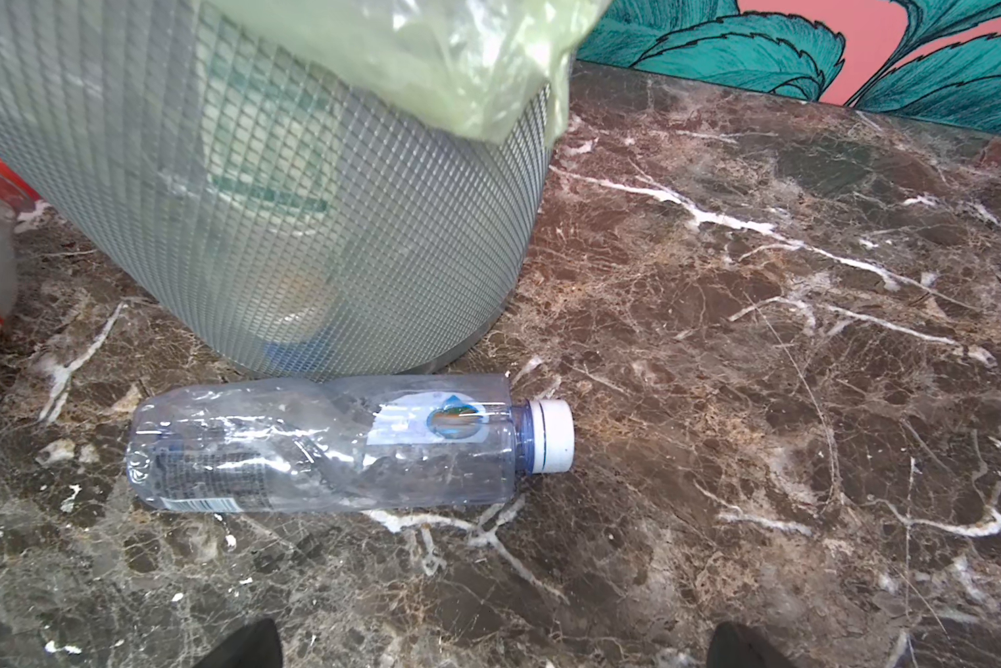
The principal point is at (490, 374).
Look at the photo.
[request] What is the 3D position of the bottle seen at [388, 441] relative to the camera, given as x, y, z in centimeters with axes x right, y down, z forward?
[reply] [-4.1, 1.7, 17.8]
